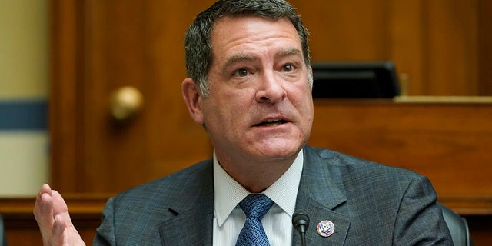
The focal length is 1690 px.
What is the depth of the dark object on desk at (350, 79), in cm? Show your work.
Edges: (313, 81), (397, 79)
Real size: about 33.5 cm
Size in the image = sqrt((397 - 313)^2 + (81 - 79)^2) = 84 px
Distance from the camera = focal length * real size / size in the image = 1690 * 33.5 / 84 = 674.0 cm
